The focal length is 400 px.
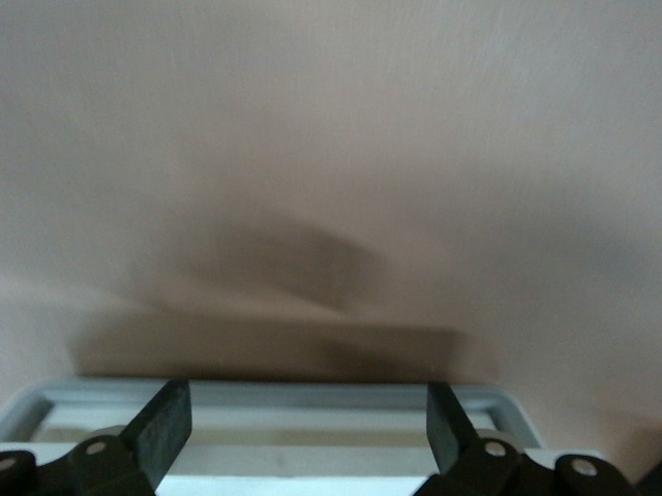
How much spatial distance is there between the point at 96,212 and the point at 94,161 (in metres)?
0.025

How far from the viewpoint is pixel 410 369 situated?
23.9 centimetres

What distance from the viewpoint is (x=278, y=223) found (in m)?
0.193

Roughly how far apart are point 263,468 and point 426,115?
0.582 feet

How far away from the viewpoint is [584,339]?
229 millimetres

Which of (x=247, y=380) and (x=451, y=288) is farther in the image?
(x=247, y=380)

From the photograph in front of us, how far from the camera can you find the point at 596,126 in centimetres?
17.2

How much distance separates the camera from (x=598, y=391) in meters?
0.249

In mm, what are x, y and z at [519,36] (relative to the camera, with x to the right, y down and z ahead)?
(73, -85, 156)

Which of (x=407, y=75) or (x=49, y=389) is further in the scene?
(x=49, y=389)

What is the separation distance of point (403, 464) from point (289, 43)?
200 mm

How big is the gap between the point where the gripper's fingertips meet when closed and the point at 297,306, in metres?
0.062

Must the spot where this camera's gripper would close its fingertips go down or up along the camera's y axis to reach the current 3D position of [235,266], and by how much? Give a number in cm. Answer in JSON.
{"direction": "up", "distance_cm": 5.5}

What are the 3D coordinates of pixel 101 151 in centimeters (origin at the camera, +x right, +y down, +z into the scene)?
(-10.3, -4.5, 17.6)

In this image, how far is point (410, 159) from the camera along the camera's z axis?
0.179 metres

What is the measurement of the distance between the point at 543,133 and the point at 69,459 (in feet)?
0.665

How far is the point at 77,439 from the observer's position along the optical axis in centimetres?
21.1

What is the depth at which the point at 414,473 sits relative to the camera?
19.5 centimetres

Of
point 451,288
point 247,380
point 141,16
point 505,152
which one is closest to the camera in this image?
point 141,16

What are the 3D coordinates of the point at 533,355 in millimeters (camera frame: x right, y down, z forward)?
(117, 61, 235)

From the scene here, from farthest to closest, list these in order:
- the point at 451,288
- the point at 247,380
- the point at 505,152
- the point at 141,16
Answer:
the point at 247,380
the point at 451,288
the point at 505,152
the point at 141,16

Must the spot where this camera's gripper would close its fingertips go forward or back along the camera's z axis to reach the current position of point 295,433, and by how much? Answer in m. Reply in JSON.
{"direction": "forward", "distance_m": 0.050}

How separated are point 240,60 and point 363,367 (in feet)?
0.570

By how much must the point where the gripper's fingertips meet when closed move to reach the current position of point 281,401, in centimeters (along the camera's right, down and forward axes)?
(-1.9, 2.3, 6.3)

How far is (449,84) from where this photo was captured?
0.164m

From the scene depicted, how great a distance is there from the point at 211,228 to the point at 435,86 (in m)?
0.120

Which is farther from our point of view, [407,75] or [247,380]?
[247,380]
